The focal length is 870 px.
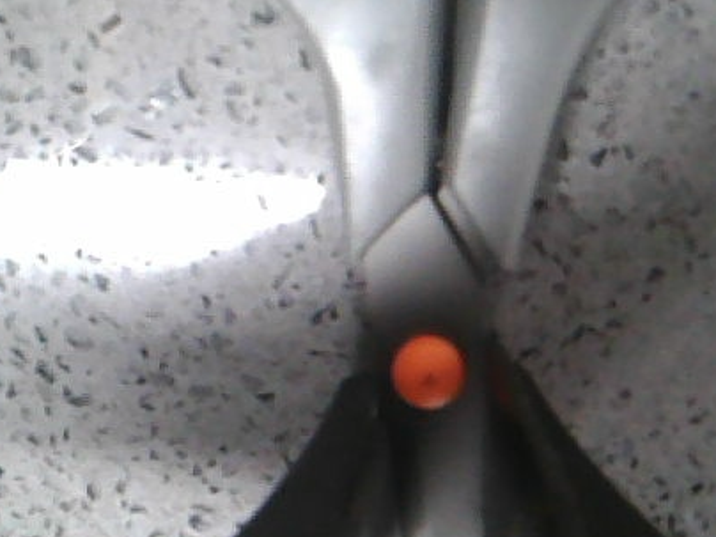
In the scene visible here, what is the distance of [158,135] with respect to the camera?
0.118 m

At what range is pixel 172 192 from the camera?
4.71 inches

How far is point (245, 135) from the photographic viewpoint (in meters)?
0.117

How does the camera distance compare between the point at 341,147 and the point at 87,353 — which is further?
the point at 87,353

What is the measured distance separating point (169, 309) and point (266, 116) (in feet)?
0.100

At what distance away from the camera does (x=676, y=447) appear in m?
0.127

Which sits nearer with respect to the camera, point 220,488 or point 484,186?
point 484,186

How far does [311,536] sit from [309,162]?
53mm

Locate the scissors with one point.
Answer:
(429, 66)

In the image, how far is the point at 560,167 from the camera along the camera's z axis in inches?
4.55

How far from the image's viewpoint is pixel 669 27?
0.109m

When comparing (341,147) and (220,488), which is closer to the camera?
(341,147)

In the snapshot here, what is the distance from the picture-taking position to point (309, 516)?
0.271ft

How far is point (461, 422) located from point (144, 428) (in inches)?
1.81

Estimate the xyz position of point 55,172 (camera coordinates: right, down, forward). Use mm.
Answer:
(-40, -13, 120)

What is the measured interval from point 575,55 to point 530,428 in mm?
43

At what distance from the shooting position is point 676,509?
13.0 centimetres

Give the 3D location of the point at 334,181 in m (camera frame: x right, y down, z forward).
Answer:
(-0.003, -0.012, 0.118)
